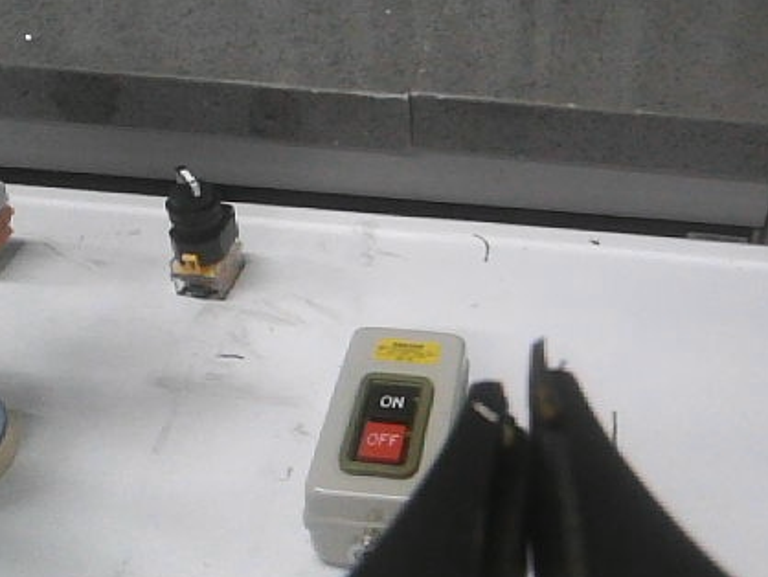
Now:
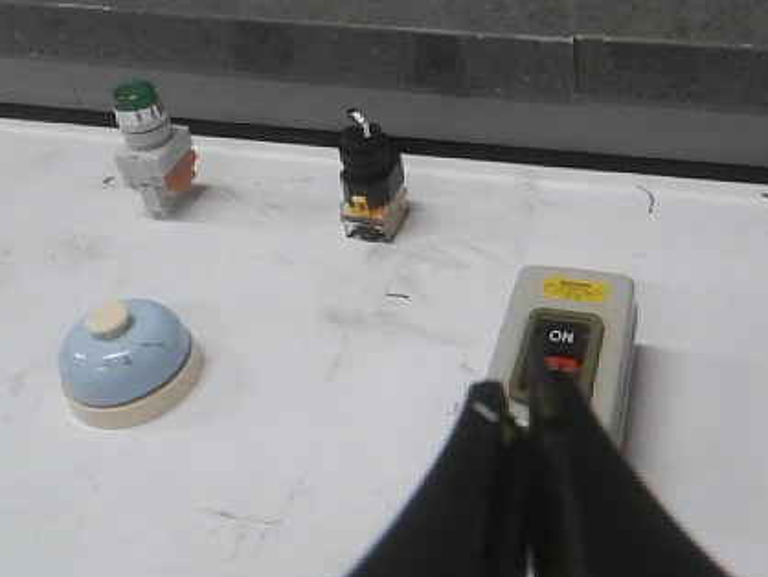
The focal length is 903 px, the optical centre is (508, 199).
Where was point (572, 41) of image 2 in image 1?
[407, 97]
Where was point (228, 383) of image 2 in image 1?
[47, 459]
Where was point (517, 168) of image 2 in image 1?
[356, 217]
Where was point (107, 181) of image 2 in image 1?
out of view
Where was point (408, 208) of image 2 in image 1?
[243, 262]
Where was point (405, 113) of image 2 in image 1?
[239, 162]
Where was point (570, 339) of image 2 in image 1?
[401, 403]
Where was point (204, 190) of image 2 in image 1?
[22, 246]
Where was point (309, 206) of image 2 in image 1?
[137, 262]
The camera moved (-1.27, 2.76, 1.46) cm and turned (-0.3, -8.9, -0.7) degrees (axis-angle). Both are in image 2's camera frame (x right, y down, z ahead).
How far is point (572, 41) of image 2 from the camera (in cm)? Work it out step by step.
In image 1: (407, 97)
Lens distortion: small
Corrected for the turn = (407, 97) rotated by (0.3, 8.9, 0.7) degrees = (549, 92)
Parallax in y = 92 − 41 = 51 px
Pixels from centre = 92 − 199 = -107 px
Depth = (focal length × move down − pixels from centre × move ahead) / parallax = (903 × 2.76 − (-107) × 1.46) / 51 = (2492.28 − (-156.22)) / 51 = 2648.5 / 51 = 51.9 cm
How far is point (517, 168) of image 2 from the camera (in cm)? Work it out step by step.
In image 1: (356, 217)
Lens distortion: small
Corrected for the turn = (356, 217) rotated by (0.3, 8.9, 0.7) degrees = (498, 211)
Parallax in y = 211 − 168 = 43 px
Pixels from centre = 211 − 199 = 12 px
Depth = (focal length × move down − pixels from centre × move ahead) / parallax = (903 × 2.76 − 12 × 1.46) / 43 = (2492.28 − 17.52) / 43 = 2474.76 / 43 = 57.6 cm
